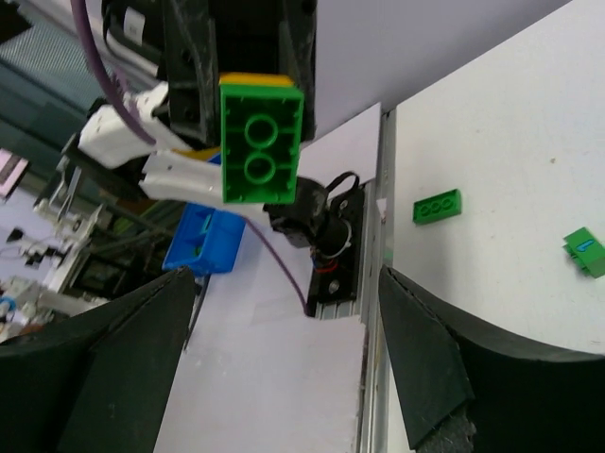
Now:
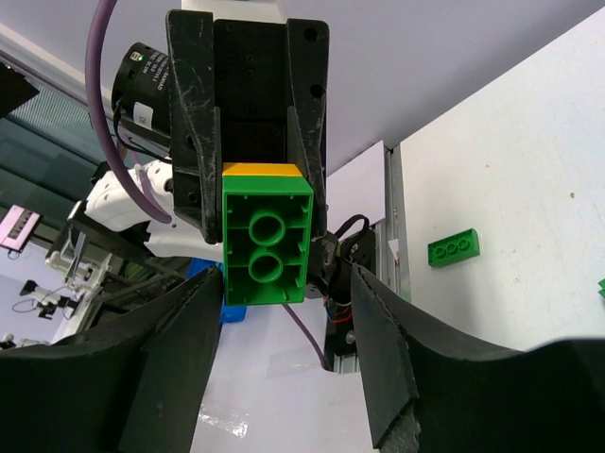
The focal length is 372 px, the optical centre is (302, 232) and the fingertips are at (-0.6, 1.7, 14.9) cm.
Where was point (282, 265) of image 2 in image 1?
[274, 167]
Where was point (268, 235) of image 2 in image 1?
[262, 139]
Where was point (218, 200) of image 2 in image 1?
[220, 104]
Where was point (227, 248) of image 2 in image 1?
[225, 146]
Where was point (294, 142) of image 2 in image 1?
[286, 56]
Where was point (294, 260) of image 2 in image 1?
[285, 164]
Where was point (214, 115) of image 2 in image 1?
[209, 27]
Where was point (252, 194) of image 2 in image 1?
[248, 97]
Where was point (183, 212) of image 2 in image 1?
[181, 127]
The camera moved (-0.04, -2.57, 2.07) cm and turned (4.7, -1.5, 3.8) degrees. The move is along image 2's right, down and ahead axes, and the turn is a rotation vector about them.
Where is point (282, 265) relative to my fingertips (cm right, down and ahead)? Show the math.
Same point in image 1: (274, 167)
Lens distortion: small
Corrected for the turn = (274, 167) rotated by (-4.7, 1.5, -3.8) degrees = (281, 200)
Shift in y = 200 − 265 = -65 px
Pixels from centre = 200 − 232 = -32 px
Depth = (focal length × move down − pixels from centre × move ahead) ÷ shift = (372 × (-2.57) − (-32) × 2.07) ÷ (-65) = (-956.04 − (-66.24)) ÷ (-65) = -889.8 ÷ (-65) = 13.7 cm
Right of the camera = (x − centre x) × depth ÷ focal length = (282 − 302) × 13.7 ÷ 372 = -0.7 cm
Down from the camera = (y − centre y) × depth ÷ focal length = (265 − 232) × 13.7 ÷ 372 = 1.2 cm
Offset = (right, down, depth) − fingertips = (-0.7, 1.2, 13.7) − (-0.6, 1.7, 14.9) = (-0.1, -0.5, -1.2) cm
Would closing now pinch that exact spot? maybe
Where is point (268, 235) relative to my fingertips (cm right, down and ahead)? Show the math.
Same point in image 1: (262, 139)
Lens distortion: small
Corrected for the turn = (262, 139) rotated by (-4.7, 1.5, -3.8) degrees = (267, 173)
Shift in y = 173 − 235 = -62 px
Pixels from centre = 173 − 232 = -59 px
Depth = (focal length × move down − pixels from centre × move ahead) ÷ shift = (372 × (-2.57) − (-59) × 2.07) ÷ (-62) = (-956.04 − (-122.13)) ÷ (-62) = -833.91 ÷ (-62) = 13.5 cm
Right of the camera = (x − centre x) × depth ÷ focal length = (268 − 302) × 13.5 ÷ 372 = -1.2 cm
Down from the camera = (y − centre y) × depth ÷ focal length = (235 − 232) × 13.5 ÷ 372 = 0.1 cm
Offset = (right, down, depth) − fingertips = (-1.2, 0.1, 13.5) − (-0.6, 1.7, 14.9) = (-0.6, -1.6, -1.4) cm
Would closing now pinch that exact spot? no
